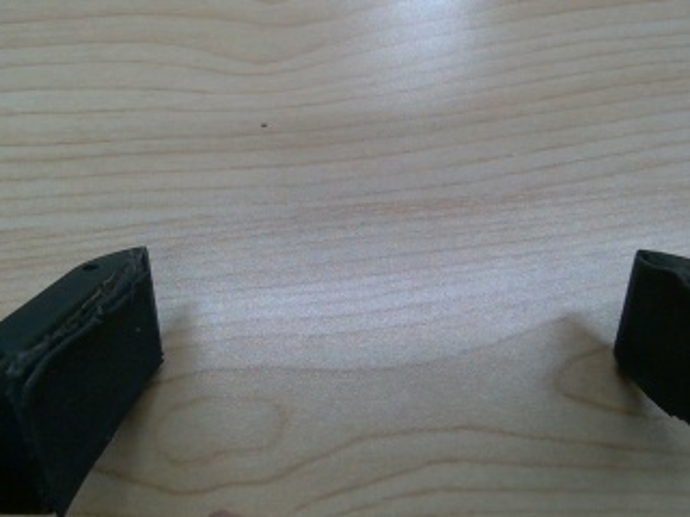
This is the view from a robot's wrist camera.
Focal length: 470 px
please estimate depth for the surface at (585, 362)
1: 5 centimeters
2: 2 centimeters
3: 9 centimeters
3

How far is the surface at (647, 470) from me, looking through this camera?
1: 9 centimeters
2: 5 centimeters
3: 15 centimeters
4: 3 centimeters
1

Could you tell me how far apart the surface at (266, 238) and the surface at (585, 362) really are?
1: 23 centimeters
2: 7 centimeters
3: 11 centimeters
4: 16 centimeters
2

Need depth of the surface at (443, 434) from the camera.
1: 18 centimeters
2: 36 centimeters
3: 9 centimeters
3

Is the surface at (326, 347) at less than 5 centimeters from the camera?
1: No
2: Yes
1

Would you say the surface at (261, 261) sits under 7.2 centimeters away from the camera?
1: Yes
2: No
2

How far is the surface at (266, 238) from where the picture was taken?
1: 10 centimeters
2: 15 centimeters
1

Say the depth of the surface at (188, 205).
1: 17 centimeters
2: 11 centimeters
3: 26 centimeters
2

